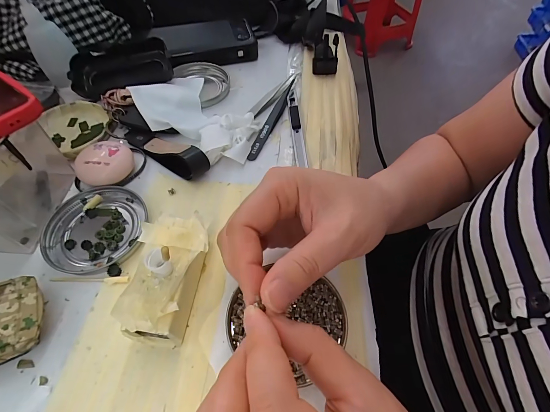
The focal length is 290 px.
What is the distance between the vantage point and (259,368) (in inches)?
4.22

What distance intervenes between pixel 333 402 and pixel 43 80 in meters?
0.44

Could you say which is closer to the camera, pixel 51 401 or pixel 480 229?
pixel 51 401

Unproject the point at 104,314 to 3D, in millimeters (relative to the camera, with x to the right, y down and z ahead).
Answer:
(-121, 77, 208)

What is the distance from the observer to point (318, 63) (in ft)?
1.15

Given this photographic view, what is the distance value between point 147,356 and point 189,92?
267 millimetres

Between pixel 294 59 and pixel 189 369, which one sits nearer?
pixel 189 369

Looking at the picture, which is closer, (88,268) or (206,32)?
(88,268)

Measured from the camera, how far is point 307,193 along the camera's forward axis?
0.17 meters

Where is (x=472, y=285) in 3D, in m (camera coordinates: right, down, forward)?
(0.147, 0.059, 0.219)

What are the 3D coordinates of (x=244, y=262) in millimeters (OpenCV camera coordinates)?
(-15, 28, 144)

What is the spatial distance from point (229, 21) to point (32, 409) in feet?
1.47

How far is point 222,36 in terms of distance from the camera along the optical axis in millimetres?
378

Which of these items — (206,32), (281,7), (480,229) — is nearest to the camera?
(480,229)

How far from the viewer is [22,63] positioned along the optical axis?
34.8 centimetres

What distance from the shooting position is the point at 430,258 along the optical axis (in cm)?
31.7

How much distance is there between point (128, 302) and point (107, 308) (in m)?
0.05

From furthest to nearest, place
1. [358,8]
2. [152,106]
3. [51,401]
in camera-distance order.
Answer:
1. [358,8]
2. [152,106]
3. [51,401]

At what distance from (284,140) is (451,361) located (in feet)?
0.83

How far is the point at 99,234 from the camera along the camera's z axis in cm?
24.1

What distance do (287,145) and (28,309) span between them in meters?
0.24

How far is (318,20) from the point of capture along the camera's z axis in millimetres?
404

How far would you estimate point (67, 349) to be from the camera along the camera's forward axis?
0.641 feet
